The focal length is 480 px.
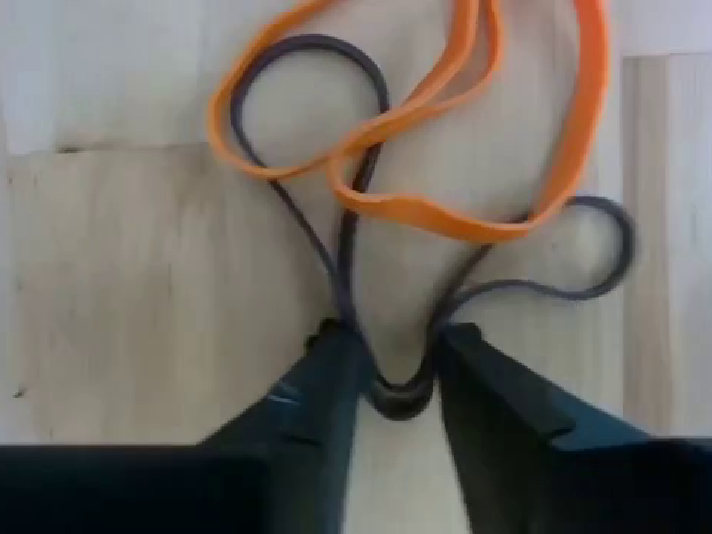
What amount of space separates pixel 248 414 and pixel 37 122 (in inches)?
2.99

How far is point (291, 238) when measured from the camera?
10.2 centimetres

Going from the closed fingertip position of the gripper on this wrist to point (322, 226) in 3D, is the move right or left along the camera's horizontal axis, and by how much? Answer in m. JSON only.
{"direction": "left", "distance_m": 0.018}

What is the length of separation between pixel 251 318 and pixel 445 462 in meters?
0.06

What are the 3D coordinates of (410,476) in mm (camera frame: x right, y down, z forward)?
(12, 48, 110)

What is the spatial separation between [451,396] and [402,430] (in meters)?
0.02

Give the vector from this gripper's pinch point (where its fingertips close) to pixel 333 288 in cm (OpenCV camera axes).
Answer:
(-1.6, -1.4, -0.6)

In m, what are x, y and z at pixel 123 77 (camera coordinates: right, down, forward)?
(-0.046, -0.038, 0.096)

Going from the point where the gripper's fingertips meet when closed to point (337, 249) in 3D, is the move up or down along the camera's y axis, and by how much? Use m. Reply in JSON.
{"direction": "up", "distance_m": 0.022}

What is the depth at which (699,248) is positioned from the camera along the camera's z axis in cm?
10.7

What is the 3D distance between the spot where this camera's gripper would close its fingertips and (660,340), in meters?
0.06

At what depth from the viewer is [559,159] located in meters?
0.10

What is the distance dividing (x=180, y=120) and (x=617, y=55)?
3.64 inches

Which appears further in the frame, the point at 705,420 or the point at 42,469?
the point at 705,420

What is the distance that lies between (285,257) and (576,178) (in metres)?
0.06

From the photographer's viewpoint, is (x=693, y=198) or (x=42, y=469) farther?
(x=693, y=198)

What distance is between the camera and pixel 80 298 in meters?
0.10

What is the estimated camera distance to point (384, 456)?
10.9 centimetres

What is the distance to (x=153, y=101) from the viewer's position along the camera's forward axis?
3.82 inches

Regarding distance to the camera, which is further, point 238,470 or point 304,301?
point 304,301

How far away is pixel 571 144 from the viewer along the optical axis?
10.2 cm

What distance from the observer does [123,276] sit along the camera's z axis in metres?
0.10

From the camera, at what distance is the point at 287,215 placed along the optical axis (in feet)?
0.33

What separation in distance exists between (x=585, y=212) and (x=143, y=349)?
0.10 m

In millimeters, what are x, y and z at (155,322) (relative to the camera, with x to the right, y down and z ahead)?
(-42, 12, 102)
